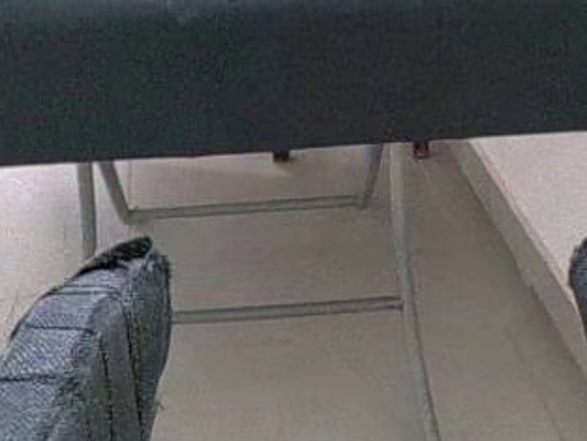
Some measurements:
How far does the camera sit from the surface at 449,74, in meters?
0.430

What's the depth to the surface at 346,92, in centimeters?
43.2

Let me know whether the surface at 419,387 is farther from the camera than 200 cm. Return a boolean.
false

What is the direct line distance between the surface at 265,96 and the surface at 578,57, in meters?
0.180

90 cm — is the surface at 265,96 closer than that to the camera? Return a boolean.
true

